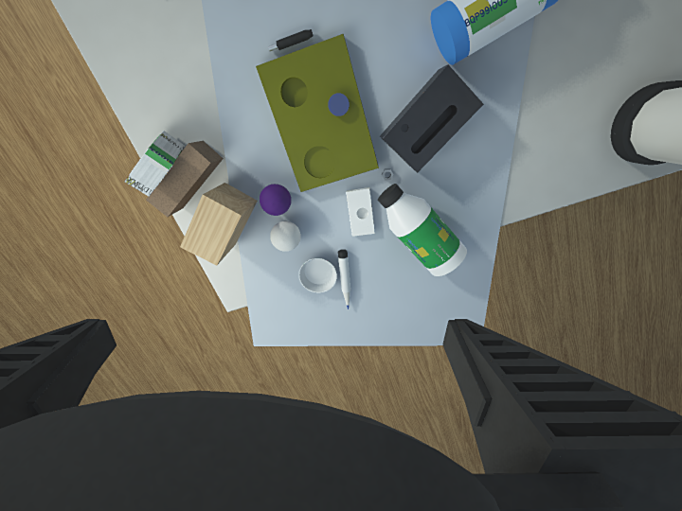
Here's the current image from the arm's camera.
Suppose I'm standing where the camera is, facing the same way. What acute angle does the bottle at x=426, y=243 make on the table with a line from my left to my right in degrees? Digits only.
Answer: 47
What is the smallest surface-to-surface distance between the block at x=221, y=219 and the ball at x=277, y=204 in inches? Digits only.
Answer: 0.4
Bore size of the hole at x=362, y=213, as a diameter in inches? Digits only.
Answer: 0.6
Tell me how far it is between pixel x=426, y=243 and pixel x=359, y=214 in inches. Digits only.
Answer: 3.9
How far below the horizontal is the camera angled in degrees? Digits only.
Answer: 67
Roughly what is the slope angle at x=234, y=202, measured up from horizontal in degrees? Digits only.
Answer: 90
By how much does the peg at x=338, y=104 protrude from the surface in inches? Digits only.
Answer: 0.3
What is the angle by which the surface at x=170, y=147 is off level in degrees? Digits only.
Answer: 90
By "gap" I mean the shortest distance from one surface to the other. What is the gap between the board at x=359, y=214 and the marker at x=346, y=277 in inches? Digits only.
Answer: 0.9
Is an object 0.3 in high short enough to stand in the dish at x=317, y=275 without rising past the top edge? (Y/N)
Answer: Y
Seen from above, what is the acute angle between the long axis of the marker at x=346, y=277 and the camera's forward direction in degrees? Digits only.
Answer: 9
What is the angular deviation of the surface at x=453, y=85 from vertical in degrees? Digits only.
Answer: 90
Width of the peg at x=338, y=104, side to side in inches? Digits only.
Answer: 0.9
